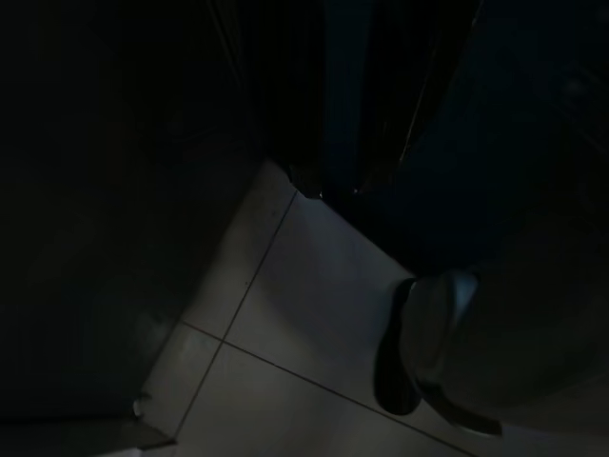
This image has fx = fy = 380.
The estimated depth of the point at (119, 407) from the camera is 55 centimetres.
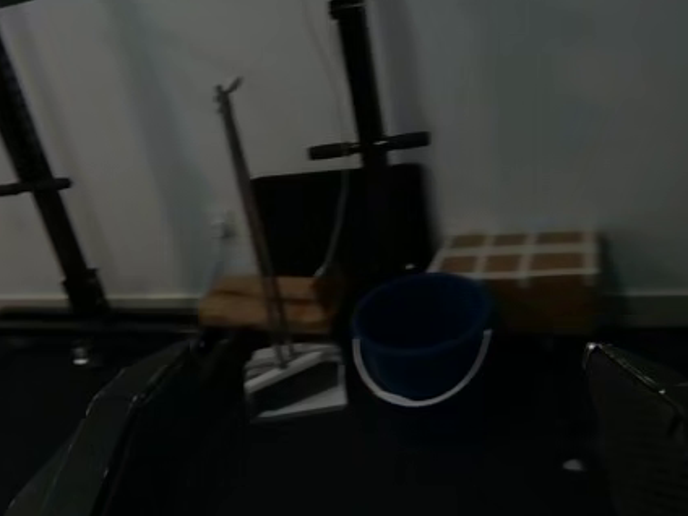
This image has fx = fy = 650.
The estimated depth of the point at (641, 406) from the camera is 9 centimetres.
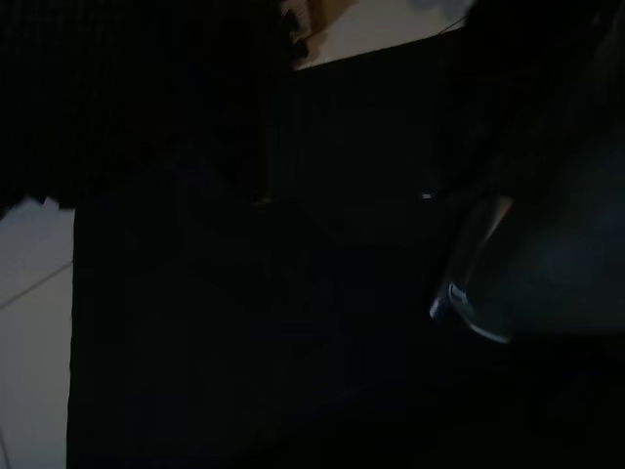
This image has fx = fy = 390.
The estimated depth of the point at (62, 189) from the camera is 68 centimetres.
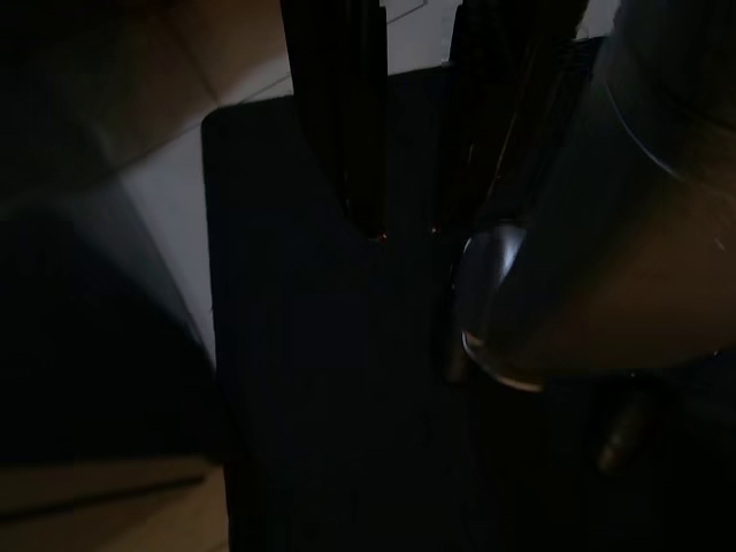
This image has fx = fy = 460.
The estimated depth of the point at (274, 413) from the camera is 58 centimetres.
